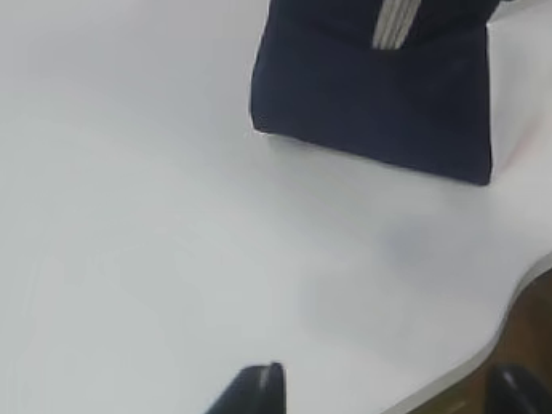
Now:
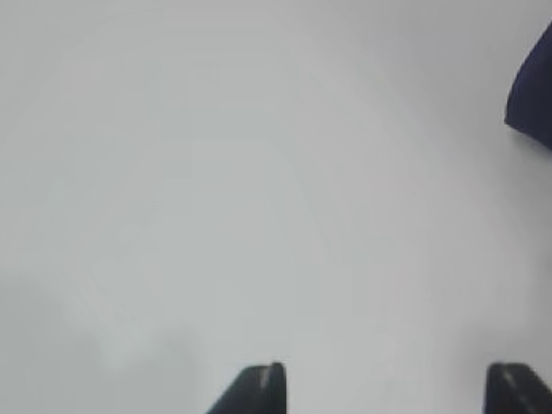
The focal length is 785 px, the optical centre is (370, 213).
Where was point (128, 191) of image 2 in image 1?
out of view
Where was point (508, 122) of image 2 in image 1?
[258, 128]
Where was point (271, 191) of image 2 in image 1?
[38, 270]
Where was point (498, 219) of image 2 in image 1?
[277, 222]
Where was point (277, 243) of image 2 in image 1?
[61, 320]
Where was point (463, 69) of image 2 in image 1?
[200, 91]
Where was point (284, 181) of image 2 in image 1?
[49, 256]
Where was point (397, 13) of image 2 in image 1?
[118, 56]
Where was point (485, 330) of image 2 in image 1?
[296, 329]
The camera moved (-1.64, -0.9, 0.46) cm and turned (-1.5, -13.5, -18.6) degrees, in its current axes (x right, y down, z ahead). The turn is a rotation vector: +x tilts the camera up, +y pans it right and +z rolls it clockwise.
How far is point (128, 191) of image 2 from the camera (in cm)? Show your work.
Match in image 1: out of view, so can't triangulate
Estimated depth ~ 42.8 cm
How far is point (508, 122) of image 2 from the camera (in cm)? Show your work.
Match in image 1: (258, 128)
Lens distortion: small
Without the rotation = (258, 128) rotated by (1.5, 13.5, 18.6) degrees = (477, 106)
Disparity in x = 477 - 508 = -31 px
Pixels from centre = 477 - 370 = 107 px
Depth = (focal length * move right - pixels from centre * move ahead) / disparity = (785 * (-1.64) - 107 * 0.46) / (-31) = (-1287.4 - 49.22) / (-31) = -1336.62 / (-31) = 43.1 cm
